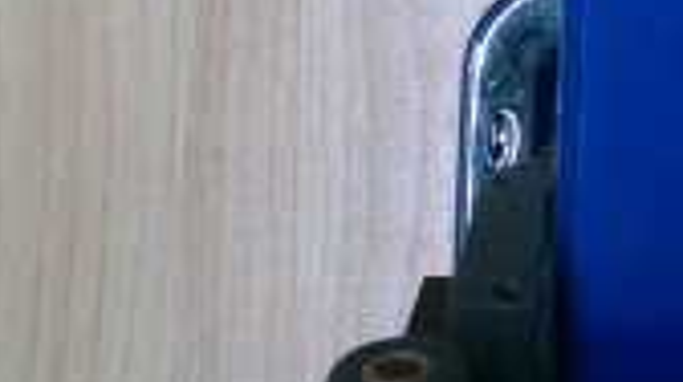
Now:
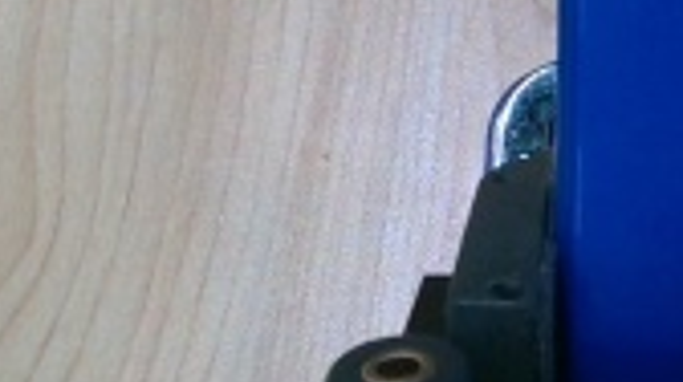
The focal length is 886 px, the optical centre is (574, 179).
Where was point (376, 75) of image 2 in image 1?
[264, 44]
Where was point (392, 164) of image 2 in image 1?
[297, 158]
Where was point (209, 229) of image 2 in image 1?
[94, 253]
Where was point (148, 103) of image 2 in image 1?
out of view
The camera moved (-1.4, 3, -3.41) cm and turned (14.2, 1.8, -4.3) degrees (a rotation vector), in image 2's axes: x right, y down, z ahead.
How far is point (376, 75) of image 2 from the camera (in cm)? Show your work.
In image 1: (264, 44)
Lens distortion: small
Corrected for the turn = (264, 44) rotated by (-14.2, -1.8, 4.3) degrees = (238, 240)
Shift in y = 240 - 75 = 165 px
Pixels from centre = 240 - 179 = 61 px
Depth = (focal length · move down - pixels from centre · move ahead) / shift = (886 · 3 - 61 · (-3.41)) / 165 = (2658 - (-208.01)) / 165 = 2866.01 / 165 = 17.4 cm
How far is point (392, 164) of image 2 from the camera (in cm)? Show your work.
In image 1: (297, 158)
Lens distortion: small
Corrected for the turn = (297, 158) rotated by (-14.2, -1.8, 4.3) degrees = (253, 359)
Shift in y = 359 - 164 = 195 px
Pixels from centre = 359 - 179 = 180 px
Depth = (focal length · move down - pixels from centre · move ahead) / shift = (886 · 3 - 180 · (-3.41)) / 195 = (2658 - (-613.8)) / 195 = 3271.8 / 195 = 16.8 cm
